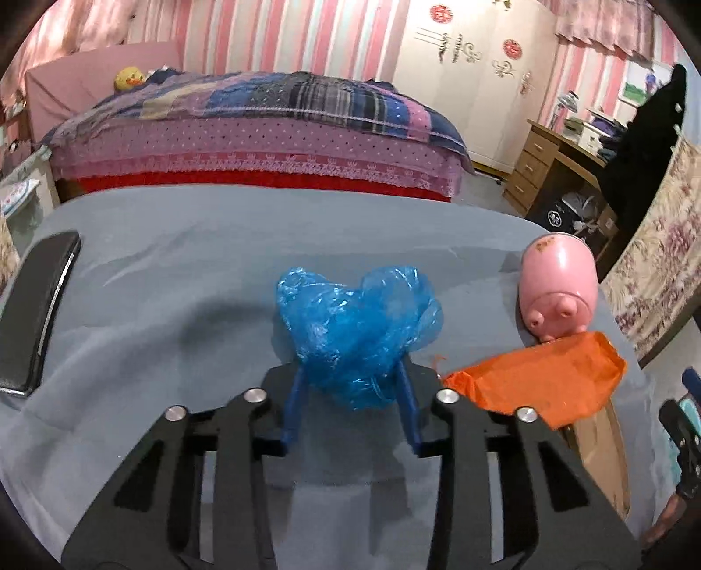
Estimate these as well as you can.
Q1. what is distance of the surface at (x=490, y=293) to the camera
Answer in inches.
A1. 7.9 inches

Q2. I want to know how far the surface at (x=321, y=304) is from the camera. Answer in inches.
A2. 4.3 inches

Q3. What's the depth of the surface at (x=150, y=247) in this frame, in inches?
A3. 6.4 inches

Q4. Checking: how far is the surface at (x=171, y=369) from the surface at (x=532, y=204), in inches?
A4. 86.6 inches

Q5. Work out how far the surface at (x=437, y=253) is from the camera's viewpoint. Answer in inches.
A5. 8.2 inches

Q6. Guess how far the surface at (x=532, y=204) is from the lens. Answer in inches.
A6. 64.5 inches

